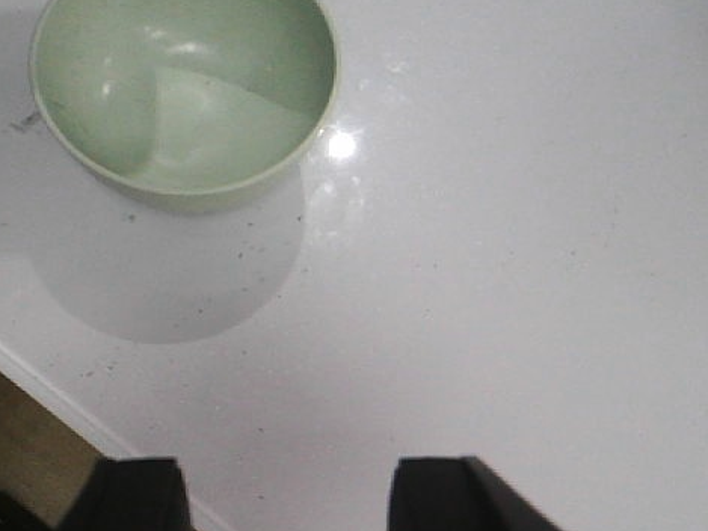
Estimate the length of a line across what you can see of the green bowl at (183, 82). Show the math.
Real size ≈ 12.8 cm
Opposite edges: (32, 82), (335, 82)
Apparent size = 335 - 32 = 303 px
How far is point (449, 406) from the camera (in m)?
0.341
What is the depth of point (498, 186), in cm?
38.2
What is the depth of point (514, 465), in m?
0.334
